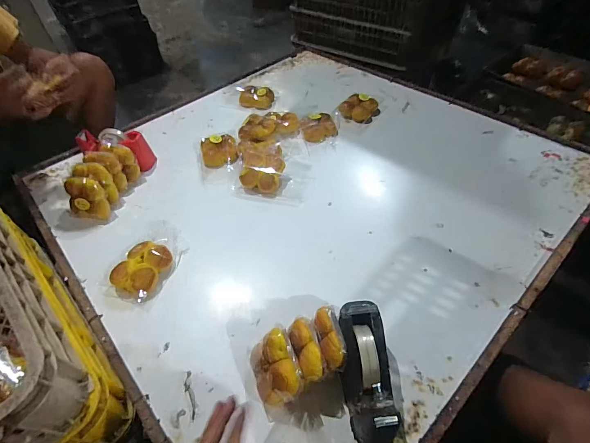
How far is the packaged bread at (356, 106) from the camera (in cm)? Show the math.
Endpoints: (337, 109), (379, 109)
Physical size ≈ 14.2 cm
Size in pixels = 379 − 337 = 42 px
Focal length ≈ 330 px
Depth = focal length × physical size ÷ size in pixels = 330 × 14.2 ÷ 42 = 111.6 cm
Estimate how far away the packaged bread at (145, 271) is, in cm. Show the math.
Endpoints: (165, 245), (119, 295)
Physical size ≈ 15.3 cm
Size in pixels = √((165 − 119)² + (295 − 245)²) = 68 px
Depth = focal length × physical size ÷ size in pixels = 330 × 15.3 ÷ 68 = 74.2 cm
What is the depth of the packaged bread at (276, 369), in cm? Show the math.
Endpoints: (266, 333), (289, 402)
Physical size ≈ 12.4 cm
Size in pixels = √((289 − 266)² + (402 − 333)²) = 73 px
Depth = focal length × physical size ÷ size in pixels = 330 × 12.4 ÷ 73 = 56.1 cm
